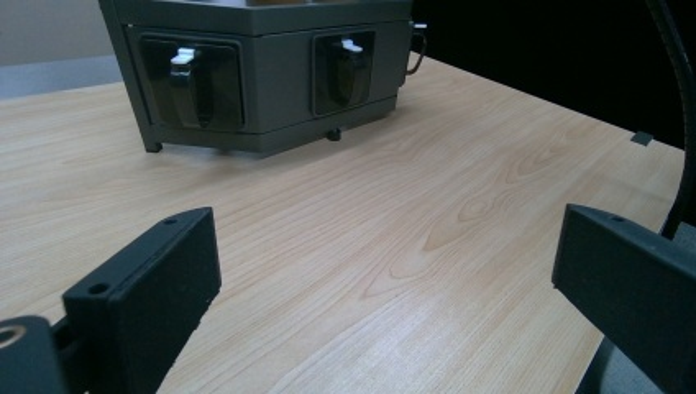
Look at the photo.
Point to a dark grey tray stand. (271,74)
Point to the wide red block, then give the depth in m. I don't see any wide red block in this image.
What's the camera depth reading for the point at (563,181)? ~0.396 m
